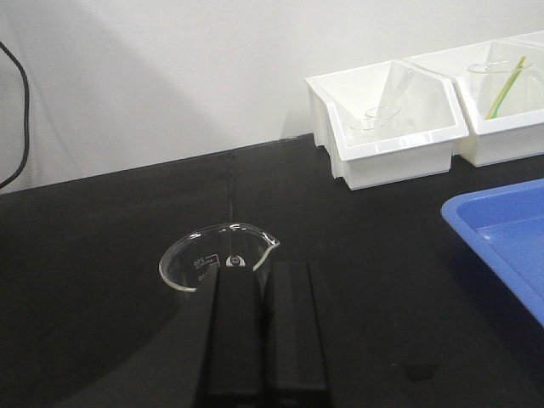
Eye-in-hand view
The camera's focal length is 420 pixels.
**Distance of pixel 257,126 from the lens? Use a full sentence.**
Measured from the camera, pixel 257,126 is 776 mm away.

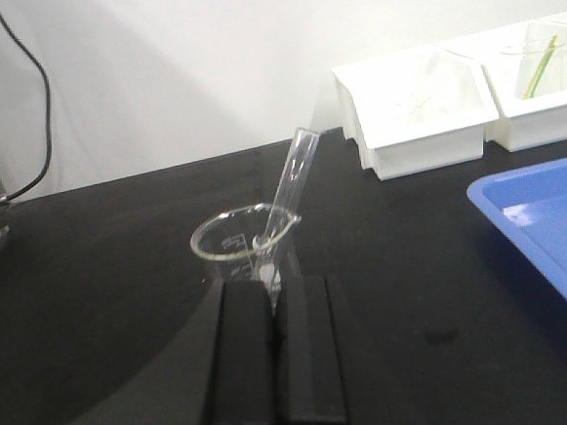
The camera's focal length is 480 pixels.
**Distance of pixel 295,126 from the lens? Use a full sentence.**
Measured from the camera, pixel 295,126 is 844 mm away.

